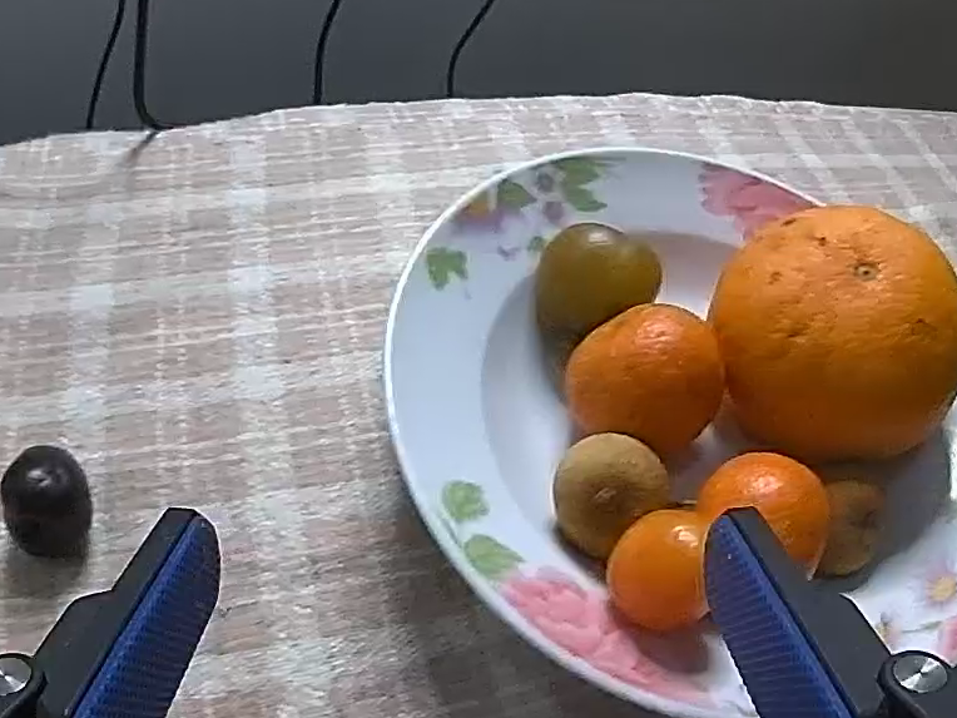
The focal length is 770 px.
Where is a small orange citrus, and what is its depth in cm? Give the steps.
Pixel: (648, 371)
Edge pixels: (574, 351), (720, 399)
Span in pixels = sqrt((720 - 574)^2 + (399 - 351)^2) = 154 px
Actual span: about 3.8 cm
Distance = focal length * actual span / span in pixels = 770 * 3.8 / 154 = 19.0 cm
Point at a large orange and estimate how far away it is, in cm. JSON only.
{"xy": [842, 315], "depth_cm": 16.8}
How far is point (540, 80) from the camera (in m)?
0.468
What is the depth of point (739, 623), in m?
0.101
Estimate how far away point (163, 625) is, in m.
0.091
